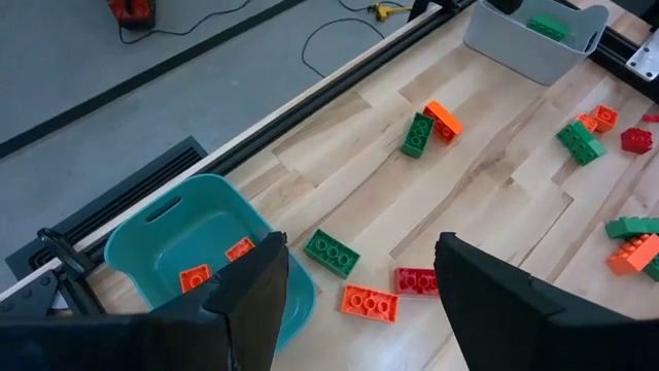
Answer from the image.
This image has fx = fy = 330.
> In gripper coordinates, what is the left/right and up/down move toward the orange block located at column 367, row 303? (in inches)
right: 1.2 in; down: 8.2 in
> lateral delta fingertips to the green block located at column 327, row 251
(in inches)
left: 0.6 in
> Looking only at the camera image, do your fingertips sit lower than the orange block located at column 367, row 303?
no
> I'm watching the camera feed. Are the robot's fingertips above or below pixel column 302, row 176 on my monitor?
below
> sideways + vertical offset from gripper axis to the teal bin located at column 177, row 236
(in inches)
left: 8.1 in; down: 5.6 in
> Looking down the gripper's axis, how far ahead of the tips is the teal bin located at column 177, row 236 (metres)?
0.274 m
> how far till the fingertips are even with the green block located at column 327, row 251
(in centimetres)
26.1 cm
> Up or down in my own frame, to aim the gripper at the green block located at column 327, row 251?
down
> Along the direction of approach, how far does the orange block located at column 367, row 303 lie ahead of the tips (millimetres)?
230 mm
